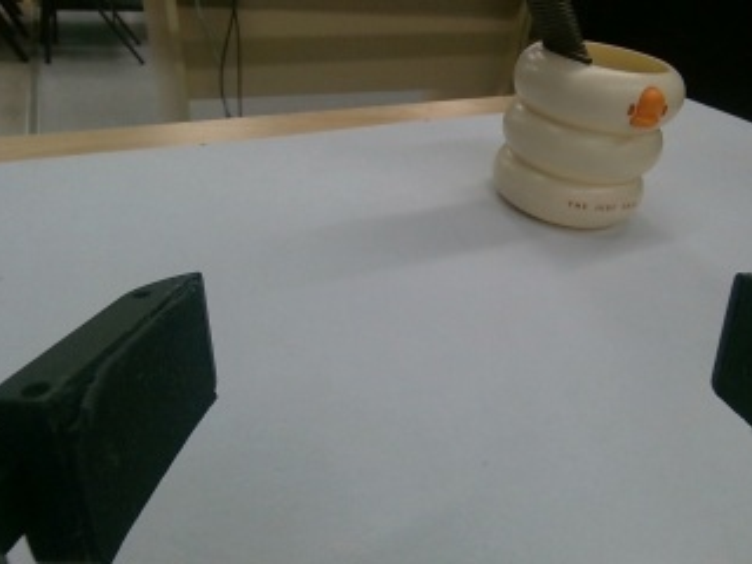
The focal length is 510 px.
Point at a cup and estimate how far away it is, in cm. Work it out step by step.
Pixel: (591, 142)
Edge pixels: (504, 116), (662, 152)
Apparent size = √((662 − 504)² + (152 − 116)²) = 162 px
Real size ≈ 10.1 cm
Distance from the camera = focal length × real size ÷ apparent size = 510 × 10.1 ÷ 162 = 31.8 cm
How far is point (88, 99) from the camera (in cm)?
226.8
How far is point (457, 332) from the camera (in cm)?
24.3
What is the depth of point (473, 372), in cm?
22.3
